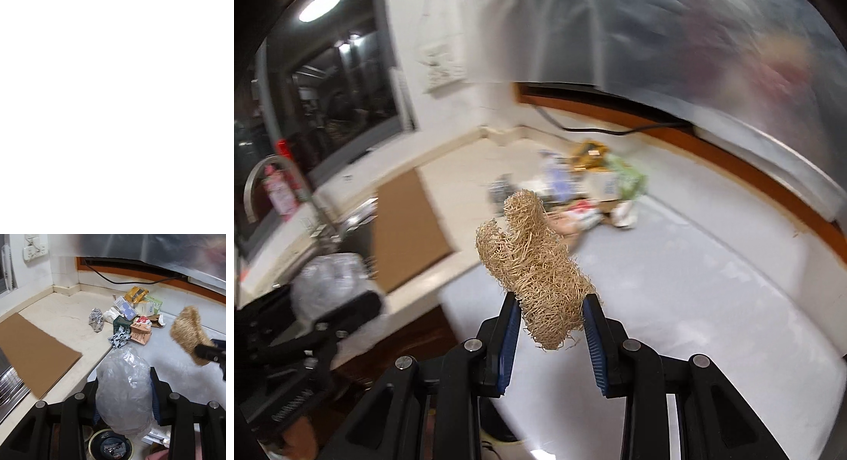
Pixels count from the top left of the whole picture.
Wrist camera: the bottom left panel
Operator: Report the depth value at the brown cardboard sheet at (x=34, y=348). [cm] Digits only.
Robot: 33.4
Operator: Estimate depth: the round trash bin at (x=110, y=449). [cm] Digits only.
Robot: 56.1
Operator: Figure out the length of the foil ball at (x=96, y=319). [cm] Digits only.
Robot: 7.4
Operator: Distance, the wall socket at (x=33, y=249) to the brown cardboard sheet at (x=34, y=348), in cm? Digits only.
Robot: 51.4
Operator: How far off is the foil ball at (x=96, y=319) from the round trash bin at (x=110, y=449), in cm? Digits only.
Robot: 72.6
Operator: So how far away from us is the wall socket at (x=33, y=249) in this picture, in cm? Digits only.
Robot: 44.6
